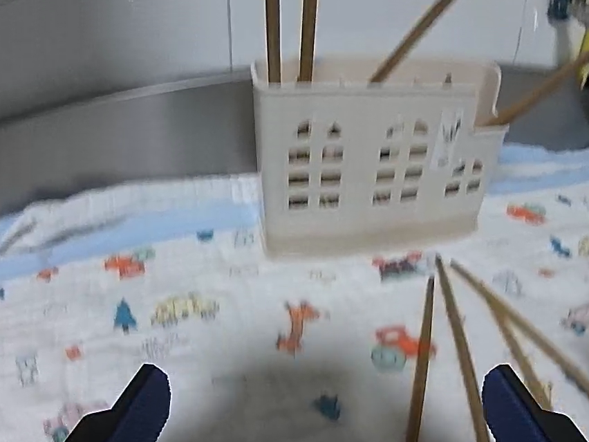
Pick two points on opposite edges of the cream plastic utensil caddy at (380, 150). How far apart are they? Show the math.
Real span ≈ 15.0 cm
Edges: (375, 58), (387, 247)
Apparent span = √((387 − 375)² + (247 − 58)²) = 189 px
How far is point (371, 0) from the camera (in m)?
0.350
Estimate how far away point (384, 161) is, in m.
0.288
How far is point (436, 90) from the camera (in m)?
0.256
